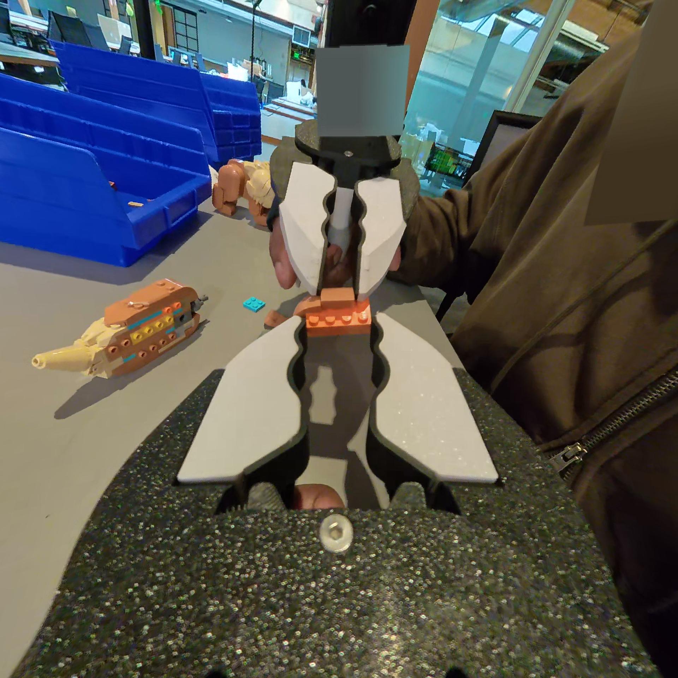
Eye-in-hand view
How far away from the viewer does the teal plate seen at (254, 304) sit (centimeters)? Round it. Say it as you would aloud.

twenty-eight centimetres

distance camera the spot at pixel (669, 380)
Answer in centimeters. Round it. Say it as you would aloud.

sixteen centimetres

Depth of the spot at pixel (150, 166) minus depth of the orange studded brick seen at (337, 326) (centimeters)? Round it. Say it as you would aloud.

twenty-five centimetres

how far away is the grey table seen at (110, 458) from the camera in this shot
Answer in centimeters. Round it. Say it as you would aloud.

fifteen centimetres

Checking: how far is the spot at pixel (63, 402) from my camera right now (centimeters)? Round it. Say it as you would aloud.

seventeen centimetres

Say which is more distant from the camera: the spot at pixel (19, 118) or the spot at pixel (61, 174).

the spot at pixel (19, 118)

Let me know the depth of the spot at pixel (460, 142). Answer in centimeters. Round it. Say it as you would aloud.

four hundred thirty-seven centimetres

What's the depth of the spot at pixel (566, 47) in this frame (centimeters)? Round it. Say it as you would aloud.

three hundred sixty centimetres

